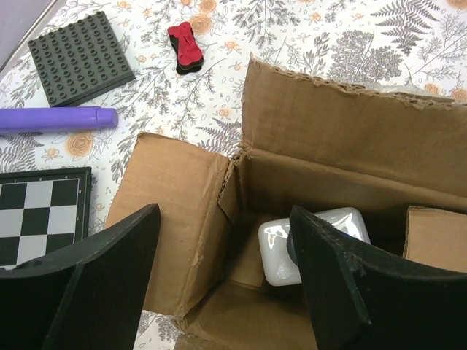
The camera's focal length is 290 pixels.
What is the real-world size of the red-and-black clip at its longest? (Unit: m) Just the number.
0.075
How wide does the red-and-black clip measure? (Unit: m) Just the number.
0.033
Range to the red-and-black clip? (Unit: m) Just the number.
0.417
